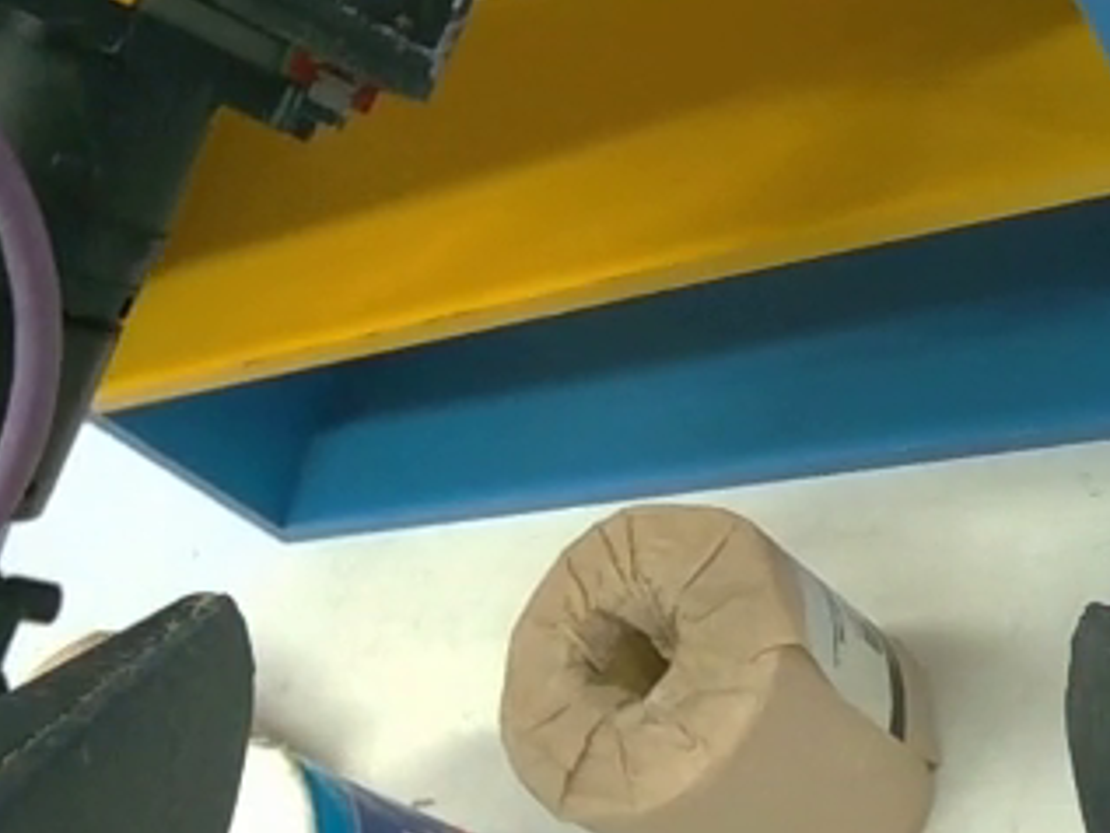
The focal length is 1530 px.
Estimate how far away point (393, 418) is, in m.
0.772
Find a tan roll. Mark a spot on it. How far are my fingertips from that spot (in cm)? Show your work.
Where the fingertips would meet: at (654, 629), depth ≈ 14.9 cm
Tan roll: at (712, 698), depth ≈ 44.2 cm
Ahead = object depth − fingertip depth = 44.2 − 14.9 = 29.3 cm
Right of the fingertips ≈ 1.1 cm
Down from the fingertips ≈ 5.6 cm
Total distance = √(ahead² + right² + down²) = √(29.3² + 1.1² + 5.6²) = 29.9 cm
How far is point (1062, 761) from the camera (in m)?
0.494
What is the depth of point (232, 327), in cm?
63.6
